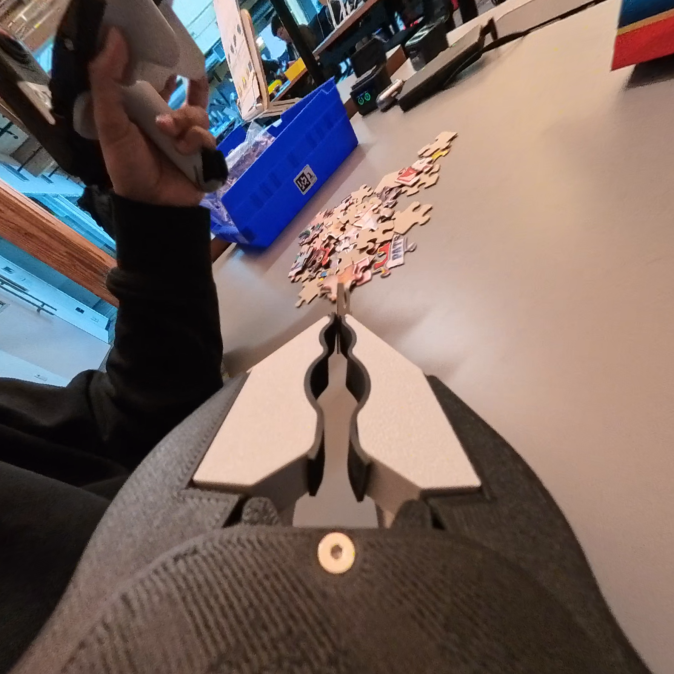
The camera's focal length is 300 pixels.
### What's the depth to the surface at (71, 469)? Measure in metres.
Around 0.272 m

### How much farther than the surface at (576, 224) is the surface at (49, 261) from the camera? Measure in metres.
Around 1.272 m

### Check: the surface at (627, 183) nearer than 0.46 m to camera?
Yes

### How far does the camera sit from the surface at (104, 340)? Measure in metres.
Around 4.732 m

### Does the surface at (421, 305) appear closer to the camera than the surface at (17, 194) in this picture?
Yes

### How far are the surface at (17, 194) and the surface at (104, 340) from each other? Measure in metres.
Around 4.055 m

